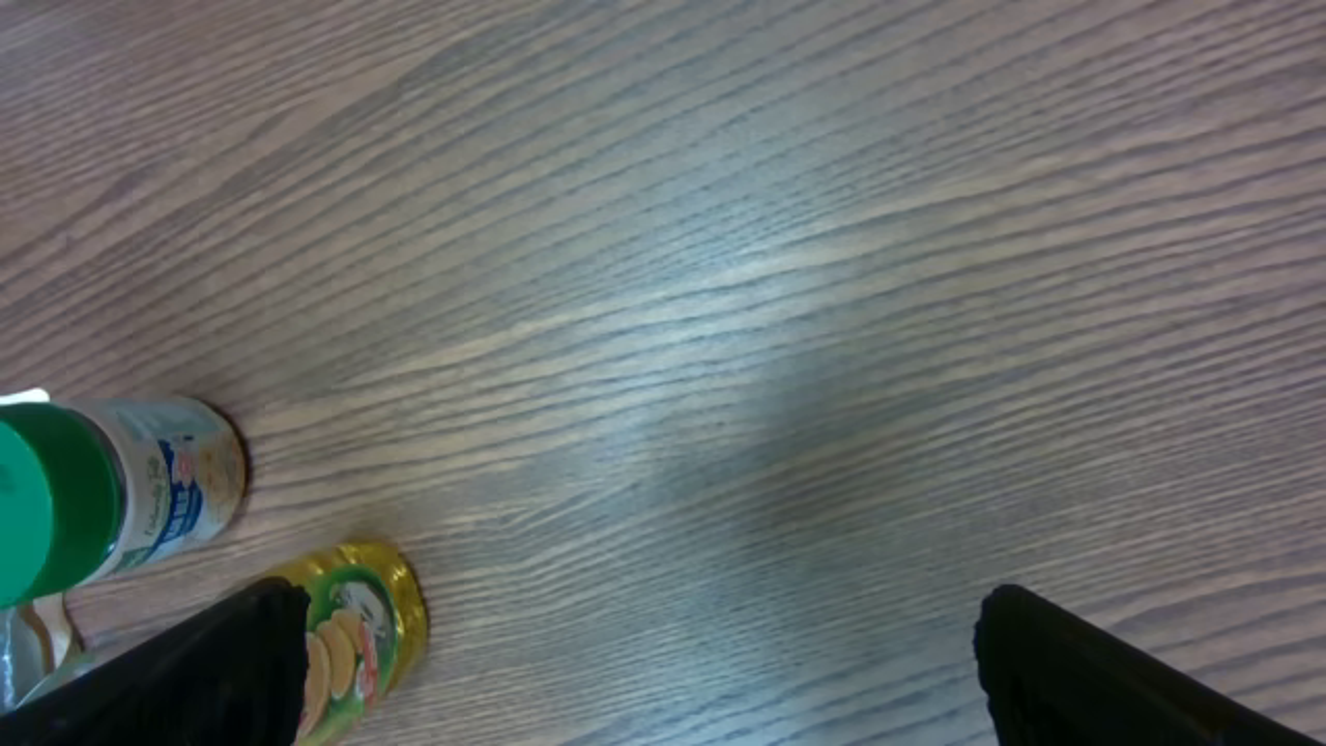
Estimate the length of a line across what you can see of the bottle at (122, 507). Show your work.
Actual size: about 6.1 cm
Endpoints: (119, 400), (124, 570)
Apparent size = sqrt((124 - 119)^2 + (570 - 400)^2) = 170 px
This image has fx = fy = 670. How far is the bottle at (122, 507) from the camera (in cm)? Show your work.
Depth = focal length * actual size / apparent size = 670 * 6.1 / 170 = 24.0 cm
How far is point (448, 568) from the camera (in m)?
0.277
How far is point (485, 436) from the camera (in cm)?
27.4
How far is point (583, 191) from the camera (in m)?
0.267
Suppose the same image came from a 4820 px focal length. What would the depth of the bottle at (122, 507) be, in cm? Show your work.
Depth = focal length * actual size / apparent size = 4820 * 6.1 / 170 = 173.0 cm
